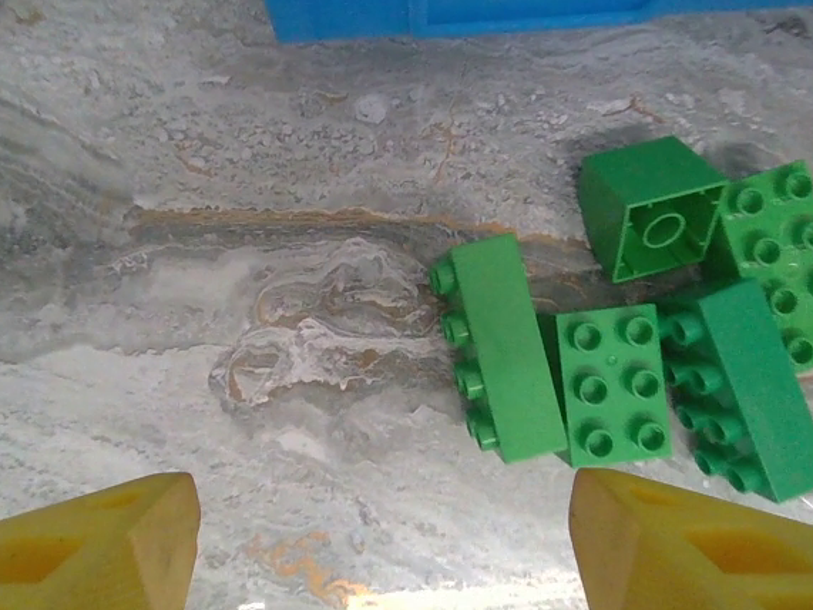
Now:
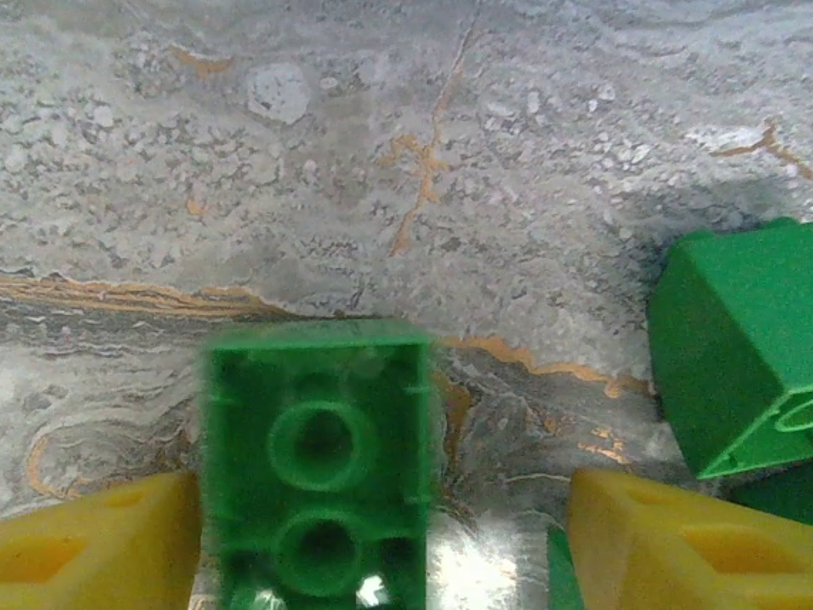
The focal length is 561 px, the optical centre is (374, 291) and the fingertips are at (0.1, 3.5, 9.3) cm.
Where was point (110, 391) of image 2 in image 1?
[297, 266]
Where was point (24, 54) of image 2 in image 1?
[248, 104]
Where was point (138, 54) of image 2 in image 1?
[302, 98]
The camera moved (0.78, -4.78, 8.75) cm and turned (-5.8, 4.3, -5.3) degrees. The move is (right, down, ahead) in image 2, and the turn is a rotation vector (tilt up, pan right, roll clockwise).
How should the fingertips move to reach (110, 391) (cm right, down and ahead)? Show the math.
In image 1: (297, 266)
Lens distortion: small
With the camera's turn undone = (297, 266) rotated by (5.8, -4.3, 5.3) degrees = (258, 199)
Disparity in y = 199 - 391 = -192 px
Pixels from centre = 199 - 291 = -92 px
Depth = (focal length × move down - pixels from centre × move ahead) / disparity = (561 × (-4.78) - (-92) × 8.75) / (-192) = (-2681.58 - (-805)) / (-192) = -1876.58 / (-192) = 9.8 cm
Right of the camera = (x - centre x) × depth / focal length = (110 - 374) × 9.8 / 561 = -4.6 cm
Down from the camera = (y - centre y) × depth / focal length = (391 - 291) × 9.8 / 561 = 1.7 cm
Offset = (right, down, depth) - fingertips = (-4.6, 1.7, 9.8) - (0.1, 3.5, 9.3) = (-4.7, -1.8, 0.5) cm
Between the fingers? maybe
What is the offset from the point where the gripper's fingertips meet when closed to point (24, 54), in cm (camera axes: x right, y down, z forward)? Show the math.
In image 1: (248, 104)
Lens distortion: small
With the camera's turn undone = (248, 104) rotated by (5.8, -4.3, 5.3) degrees = (218, 20)
Disparity in x = 218 - 24 = 194 px
Pixels from centre = 218 - 374 = -156 px
Depth = (focal length × move right - pixels from centre × move ahead) / disparity = (561 × 0.78 - (-156) × 8.75) / 194 = (437.58 - (-1365)) / 194 = 1802.58 / 194 = 9.3 cm
Right of the camera = (x - centre x) × depth / focal length = (24 - 374) × 9.3 / 561 = -5.8 cm
Down from the camera = (y - centre y) × depth / focal length = (54 - 291) × 9.3 / 561 = -3.9 cm
Offset = (right, down, depth) - fingertips = (-5.8, -3.9, 9.3) - (0.1, 3.5, 9.3) = (-5.9, -7.4, 0.0) cm
Between the fingers? no
